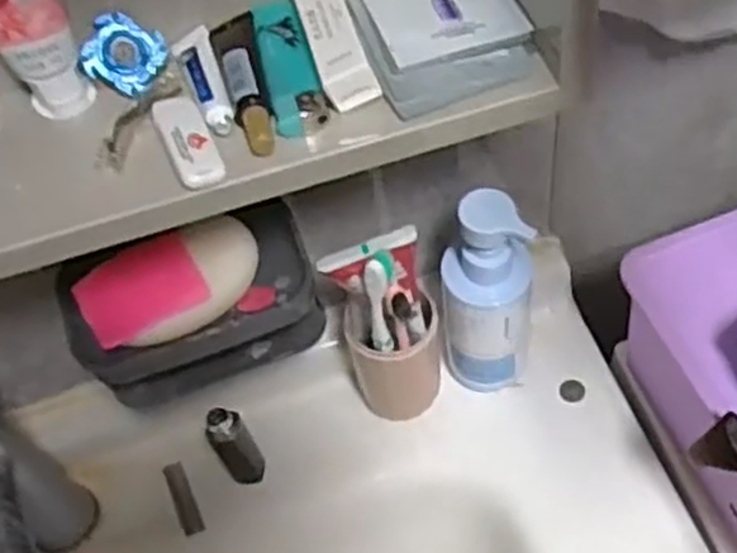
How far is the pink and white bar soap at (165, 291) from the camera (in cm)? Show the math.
Opposite edges: (81, 317), (258, 250)
Physical span ≈ 9.8 cm
Apparent span = √((258 - 81)² + (317 - 250)²) = 189 px
Focal length ≈ 900 px
Depth = focal length × physical span / apparent span = 900 × 9.8 / 189 = 46.7 cm
